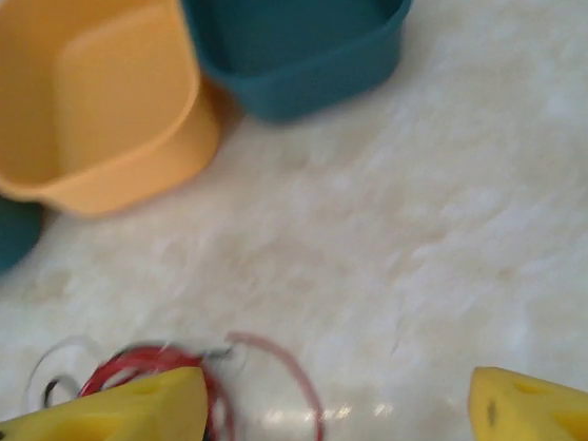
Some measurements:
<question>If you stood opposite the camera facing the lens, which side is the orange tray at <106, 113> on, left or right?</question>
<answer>Right.</answer>
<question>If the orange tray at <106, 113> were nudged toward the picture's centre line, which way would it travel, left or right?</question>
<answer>Right.</answer>
